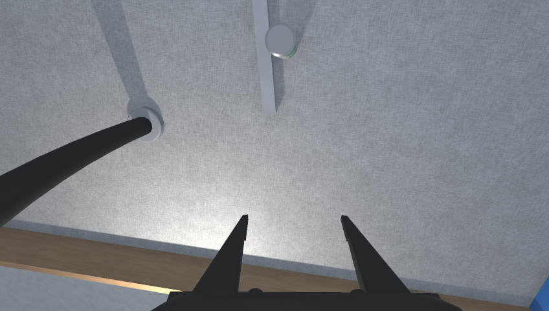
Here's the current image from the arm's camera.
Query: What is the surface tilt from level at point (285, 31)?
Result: Around 1°.
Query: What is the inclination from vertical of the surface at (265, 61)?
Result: Around 90°.
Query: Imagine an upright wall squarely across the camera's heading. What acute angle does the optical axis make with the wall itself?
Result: Around 21°.
